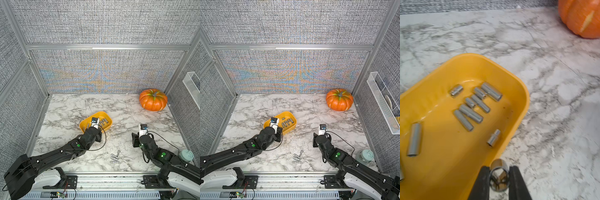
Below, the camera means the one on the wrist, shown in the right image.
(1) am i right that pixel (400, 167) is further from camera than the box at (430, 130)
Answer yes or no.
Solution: no
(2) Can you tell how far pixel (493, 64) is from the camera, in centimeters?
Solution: The camera is 25.0 cm from pixel (493, 64).
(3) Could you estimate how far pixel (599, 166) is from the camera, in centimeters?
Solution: 25.4 cm or so.
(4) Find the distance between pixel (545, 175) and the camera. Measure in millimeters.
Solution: Maybe 233 mm.
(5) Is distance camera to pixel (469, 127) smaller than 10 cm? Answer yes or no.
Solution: no
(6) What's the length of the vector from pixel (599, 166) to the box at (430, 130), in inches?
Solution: Looks like 11.7 in.
